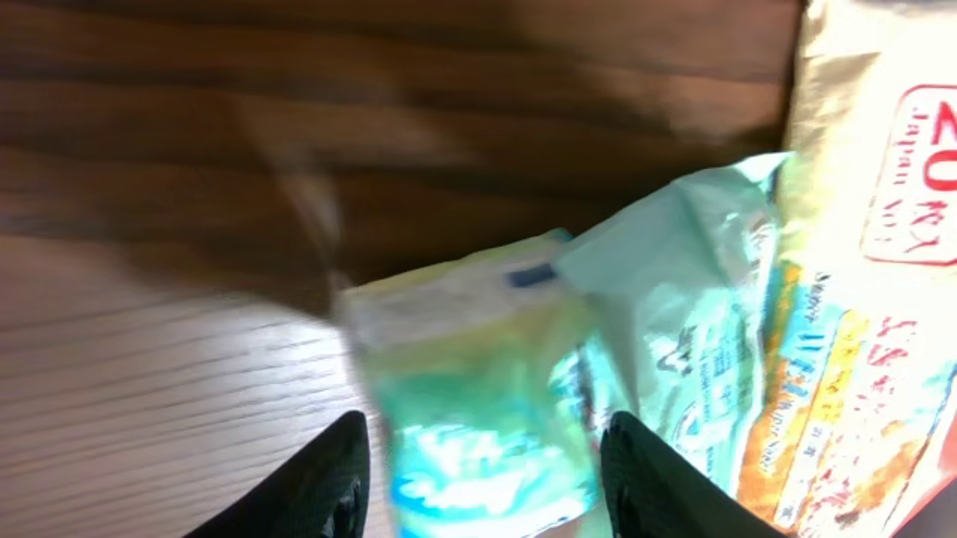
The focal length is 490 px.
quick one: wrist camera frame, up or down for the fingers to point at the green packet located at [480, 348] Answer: up
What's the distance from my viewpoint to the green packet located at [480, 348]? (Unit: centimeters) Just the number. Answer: 8.7
